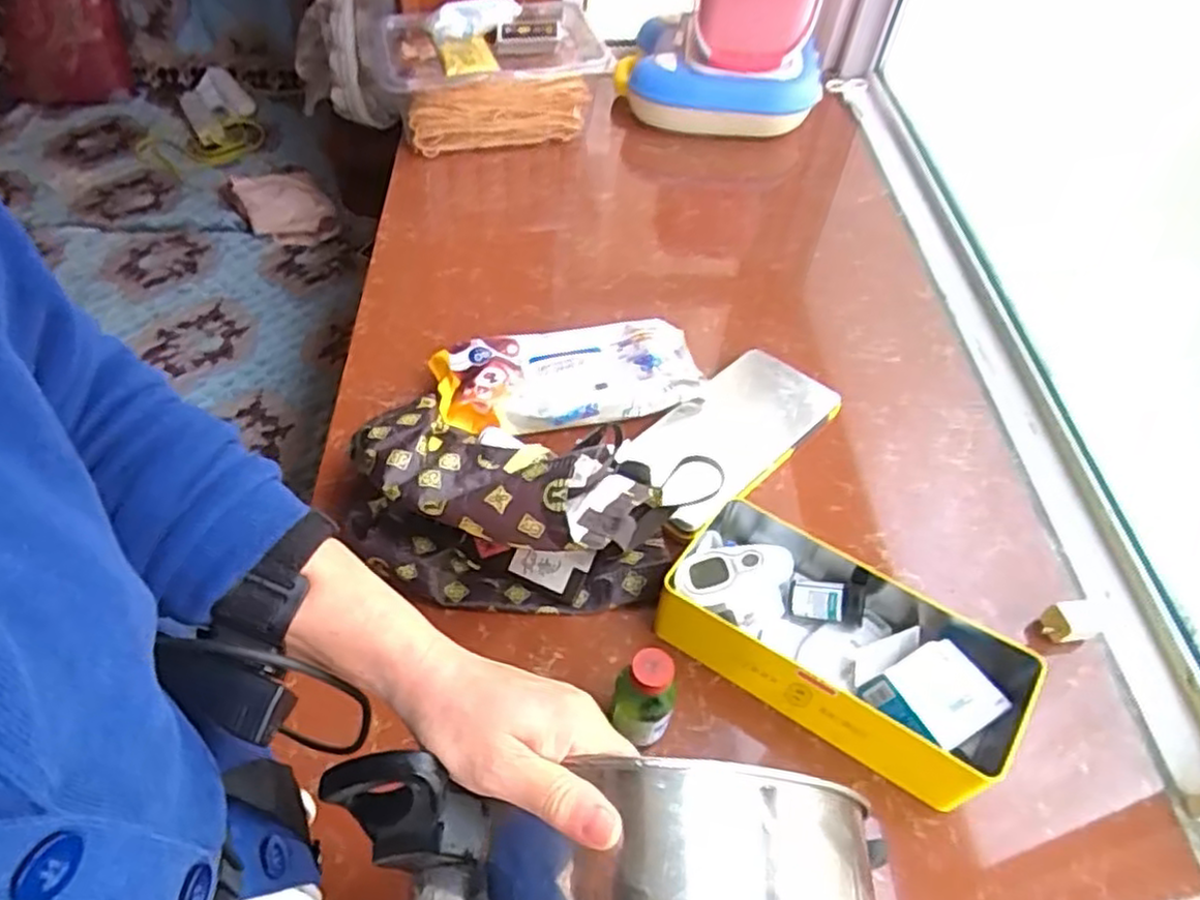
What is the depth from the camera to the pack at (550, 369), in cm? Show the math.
Opposite edges: (438, 400), (700, 369)
Physical size parallel to the image plane ≈ 28.1 cm
Size in the image = √((700 − 438)² + (400 − 369)²) = 264 px
Focal length ≈ 750 px
Distance from the camera = focal length × physical size / size in the image = 750 × 28.1 / 264 = 79.8 cm
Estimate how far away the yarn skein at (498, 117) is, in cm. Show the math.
Opposite edges: (405, 124), (591, 102)
Physical size parallel to the image plane ≈ 27.5 cm
Size in the image = √((591 − 405)² + (124 − 102)²) = 187 px
Distance from the camera = focal length × physical size / size in the image = 750 × 27.5 / 187 = 110.3 cm
